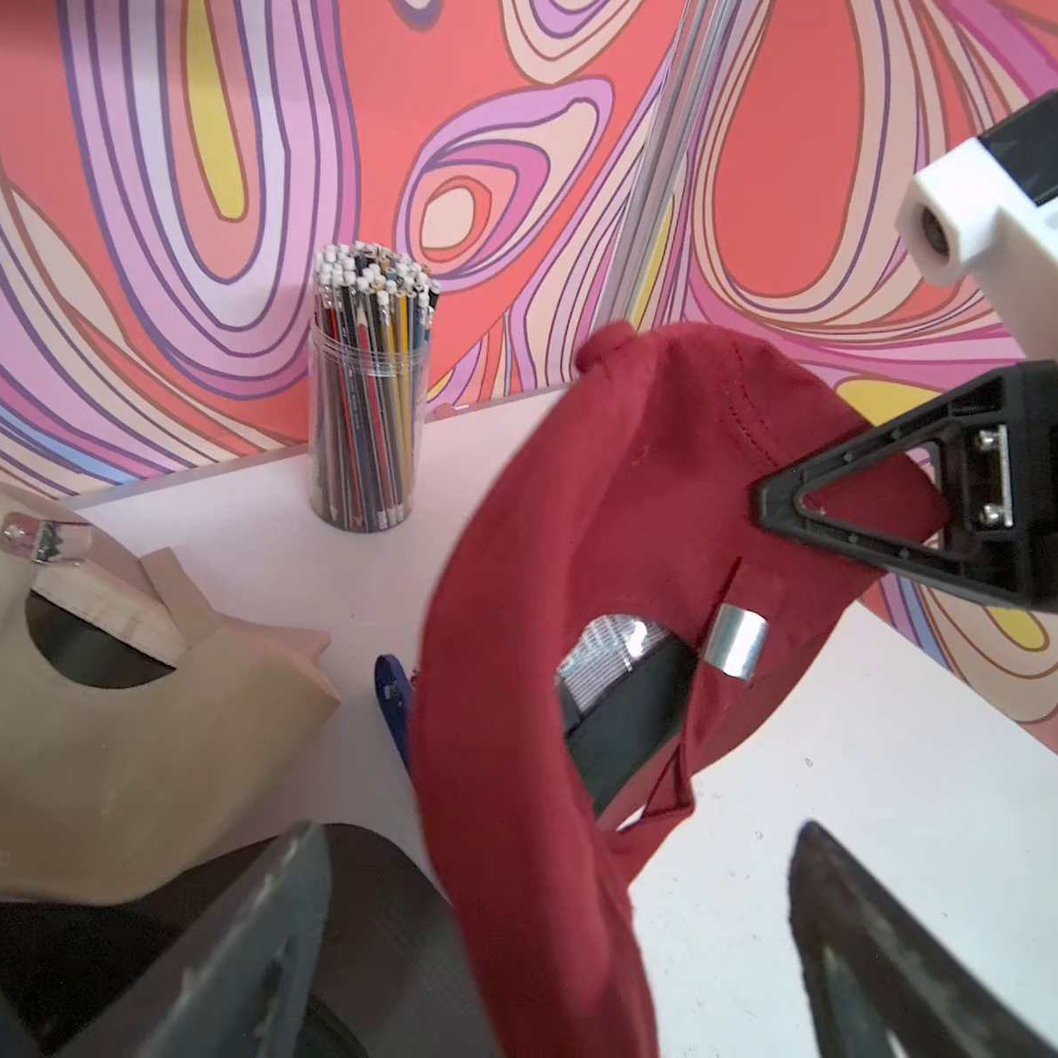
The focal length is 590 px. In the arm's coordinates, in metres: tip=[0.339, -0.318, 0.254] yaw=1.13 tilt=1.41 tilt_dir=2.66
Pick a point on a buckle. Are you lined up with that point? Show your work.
Buckle: at (736, 642)
Where the gripper would land if lowered vertically: below the picture
Error right in the picture ≈ 0.069 m
Error up in the picture ≈ 0.083 m
Picture right, in the arm's axes = (cos(yaw), sin(yaw)) = (cos(1.13), sin(1.13)) = (0.427, 0.904)
Picture up, in the arm's axes = (-sin(yaw), cos(yaw)) = (-0.904, 0.427)
Move = error right × picture right + error up × picture up = 0.069 × (0.427, 0.904) + 0.083 × (-0.904, 0.427) = (-0.046, 0.098) m
Target = tip + move = (0.339, -0.318) + (-0.046, 0.098) = (0.293, -0.220) m
Length of the move = √((-0.046)² + 0.098²) = 0.108 m
Lined up (within 0.02 m)? 0.108 ≥ 0.02, so no
